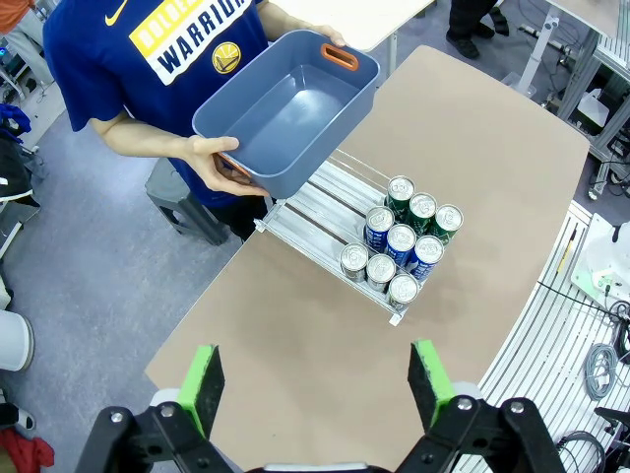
Q1. Is the can near (401, 241)'s width under 1.1 inches?
1) No 2) Yes
A1. 1)

Q2. Find the depth of the tub near (286, 110).
1) 242 inches 2) 53 inches 3) 113 inches 4) 25 inches
A2. 4)

